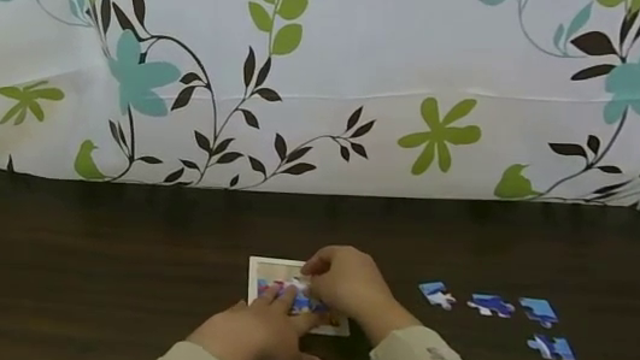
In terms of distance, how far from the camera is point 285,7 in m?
0.564

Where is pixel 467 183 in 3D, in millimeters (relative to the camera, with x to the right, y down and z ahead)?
(189, 0, 827)

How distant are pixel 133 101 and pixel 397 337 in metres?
0.375

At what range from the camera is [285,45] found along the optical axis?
0.598 metres

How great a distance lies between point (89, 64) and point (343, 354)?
477 millimetres

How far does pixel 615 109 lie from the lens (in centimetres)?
73.9

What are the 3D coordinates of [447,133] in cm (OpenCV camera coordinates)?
(15.3, -6.7, 74.9)

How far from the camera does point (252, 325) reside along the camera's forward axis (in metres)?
0.517

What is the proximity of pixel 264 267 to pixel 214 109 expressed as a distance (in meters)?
0.231

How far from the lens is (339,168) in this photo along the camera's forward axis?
2.528ft

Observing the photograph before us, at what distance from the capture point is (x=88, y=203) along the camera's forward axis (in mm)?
799

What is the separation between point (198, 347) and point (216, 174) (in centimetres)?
32.2

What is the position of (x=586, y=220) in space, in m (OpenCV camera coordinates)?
(0.371, 0.056, 0.952)

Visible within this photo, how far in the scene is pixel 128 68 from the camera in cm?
57.8

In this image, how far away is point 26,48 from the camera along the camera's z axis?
0.576m

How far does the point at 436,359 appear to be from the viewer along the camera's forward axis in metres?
0.509

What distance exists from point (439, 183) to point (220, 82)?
0.355 meters
